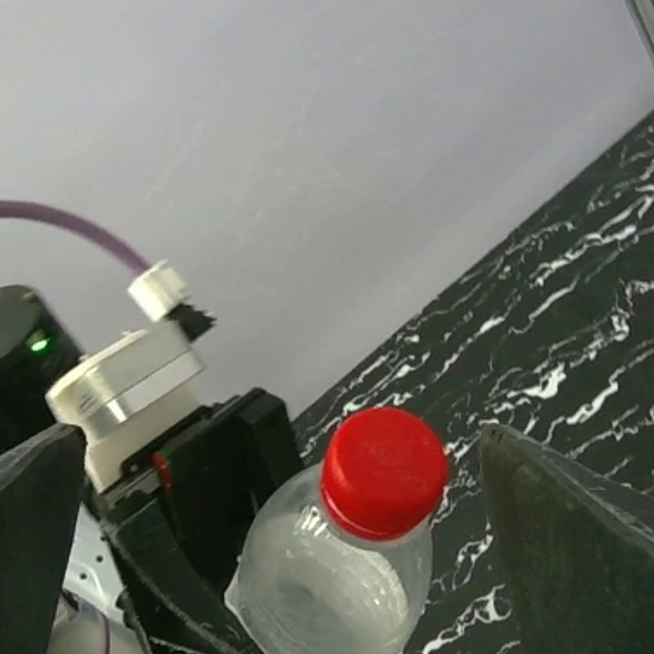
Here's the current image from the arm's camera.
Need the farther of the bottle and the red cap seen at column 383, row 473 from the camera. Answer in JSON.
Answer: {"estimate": "bottle"}
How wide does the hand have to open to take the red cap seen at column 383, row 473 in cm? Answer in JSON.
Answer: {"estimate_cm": 3.1}
